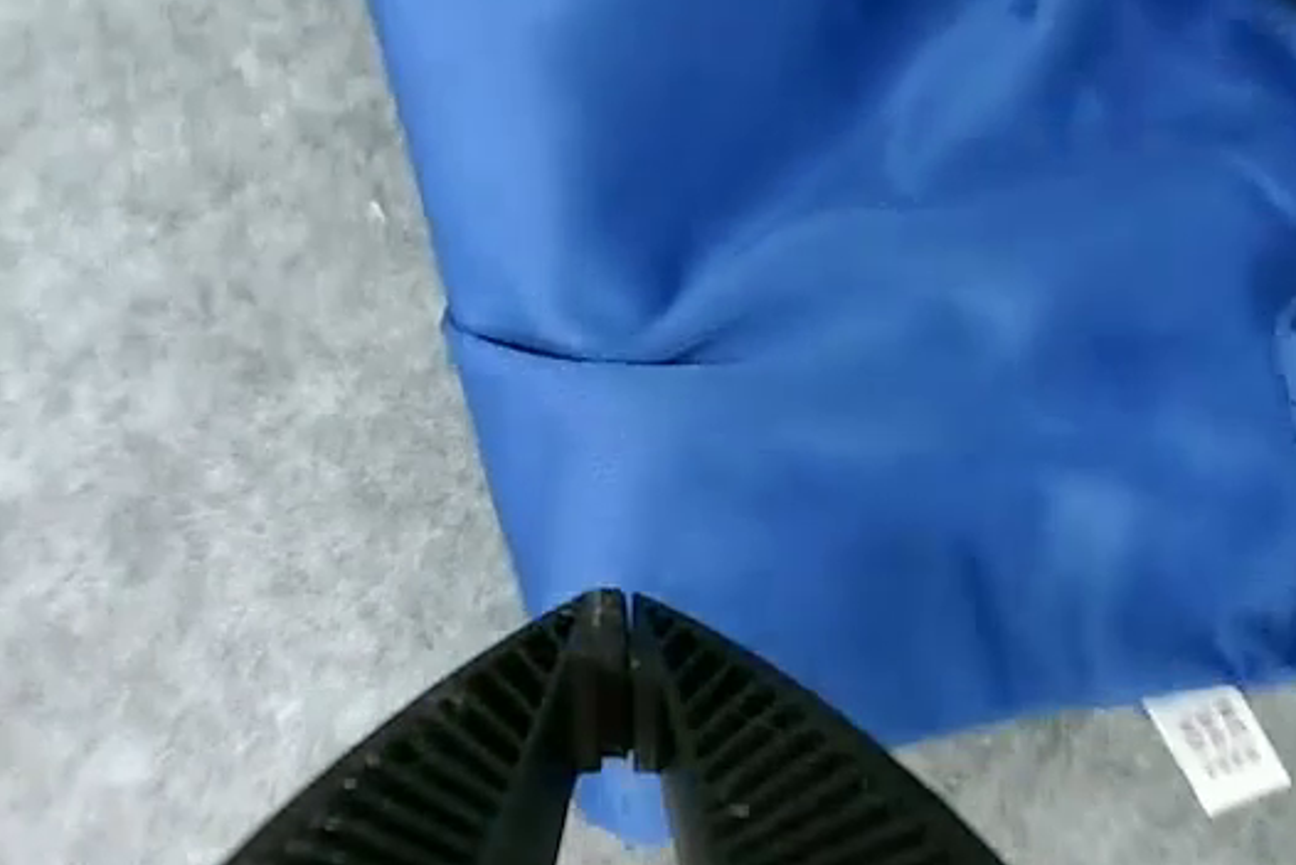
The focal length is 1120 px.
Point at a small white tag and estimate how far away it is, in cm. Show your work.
Position in the image: (1210, 730)
Edge pixels: (1180, 765), (1258, 721)
Apparent size = sqrt((1258 - 1180)^2 + (765 - 721)^2) = 90 px
Physical size ≈ 1.6 cm
Depth = focal length * physical size / apparent size = 1120 * 1.6 / 90 = 19.9 cm
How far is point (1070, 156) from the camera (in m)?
0.18
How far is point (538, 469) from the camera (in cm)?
18.1
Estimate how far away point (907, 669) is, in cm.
19.1
